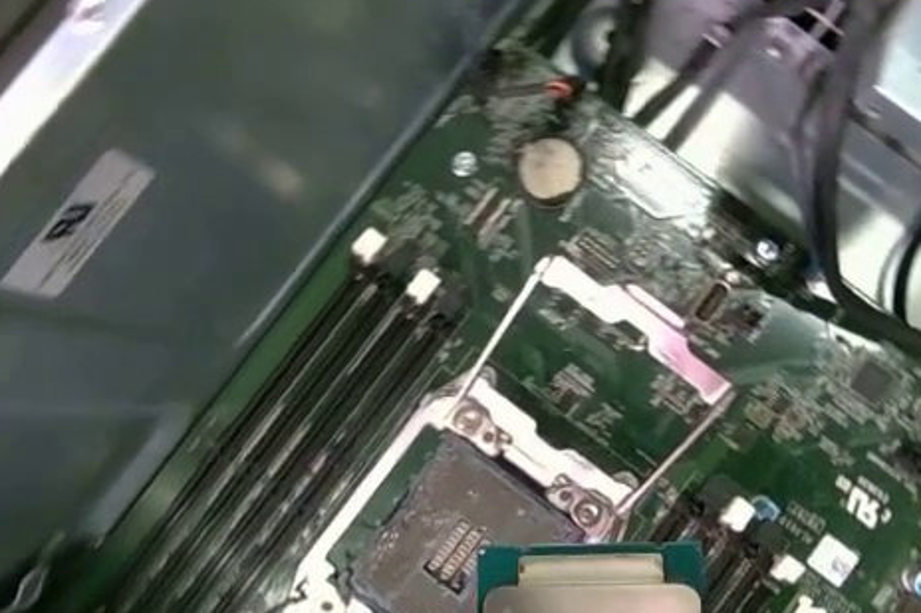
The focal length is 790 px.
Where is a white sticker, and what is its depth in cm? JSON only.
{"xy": [62, 246], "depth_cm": 13.8}
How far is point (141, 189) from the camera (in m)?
0.15
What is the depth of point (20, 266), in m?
0.13
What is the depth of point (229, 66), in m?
0.14
